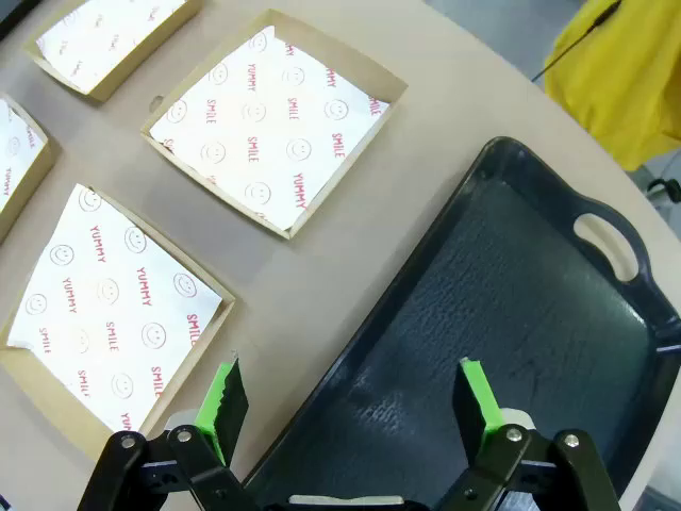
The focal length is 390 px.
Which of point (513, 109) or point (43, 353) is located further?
point (513, 109)

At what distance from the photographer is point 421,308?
25.5cm

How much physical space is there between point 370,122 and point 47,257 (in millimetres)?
252

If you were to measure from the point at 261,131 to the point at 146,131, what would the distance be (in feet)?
0.28

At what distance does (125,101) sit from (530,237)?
1.123 feet

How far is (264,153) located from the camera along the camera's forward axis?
0.27m

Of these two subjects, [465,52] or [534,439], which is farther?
[465,52]

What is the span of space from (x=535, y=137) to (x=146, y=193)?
1.063ft

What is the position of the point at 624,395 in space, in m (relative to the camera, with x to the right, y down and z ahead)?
(0.256, 0.119, 0.269)

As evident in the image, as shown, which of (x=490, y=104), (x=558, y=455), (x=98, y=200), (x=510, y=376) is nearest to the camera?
(x=558, y=455)

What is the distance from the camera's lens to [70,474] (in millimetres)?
206

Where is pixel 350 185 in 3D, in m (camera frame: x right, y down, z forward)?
(0.006, -0.056, 0.270)

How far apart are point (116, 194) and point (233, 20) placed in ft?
0.59

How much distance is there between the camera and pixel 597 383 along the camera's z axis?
0.27 metres

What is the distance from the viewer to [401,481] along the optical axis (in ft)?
0.76

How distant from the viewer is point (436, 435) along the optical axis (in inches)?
9.51

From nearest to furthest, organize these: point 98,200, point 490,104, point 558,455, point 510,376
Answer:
point 558,455, point 98,200, point 510,376, point 490,104

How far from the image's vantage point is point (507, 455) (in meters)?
0.08

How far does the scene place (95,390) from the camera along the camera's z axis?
221 millimetres

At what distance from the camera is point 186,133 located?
257mm

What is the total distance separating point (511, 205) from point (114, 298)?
30.0cm

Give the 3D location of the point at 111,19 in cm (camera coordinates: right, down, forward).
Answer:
(-22.2, -23.6, 27.0)

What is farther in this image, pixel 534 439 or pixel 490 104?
pixel 490 104
